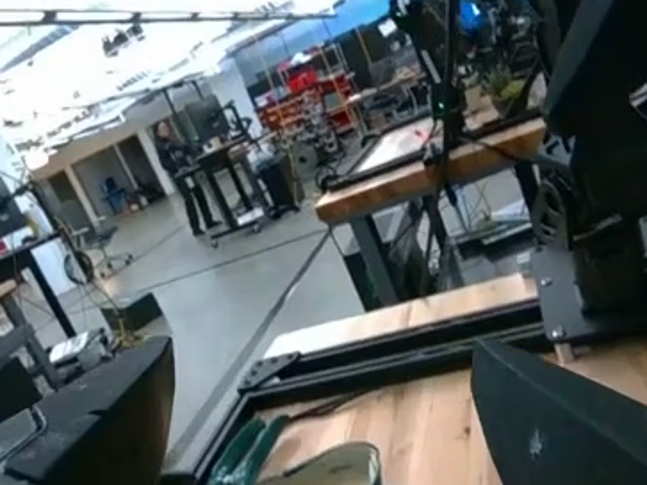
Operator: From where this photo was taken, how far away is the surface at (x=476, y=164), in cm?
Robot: About 157.8cm.
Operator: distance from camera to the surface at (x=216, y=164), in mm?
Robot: About 5655mm.
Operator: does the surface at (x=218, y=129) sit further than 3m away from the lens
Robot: Yes.
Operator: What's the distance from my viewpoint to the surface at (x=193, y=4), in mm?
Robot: About 5526mm.
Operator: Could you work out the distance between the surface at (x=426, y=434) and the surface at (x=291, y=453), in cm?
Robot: About 12.5cm.
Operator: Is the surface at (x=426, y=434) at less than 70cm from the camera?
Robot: Yes.
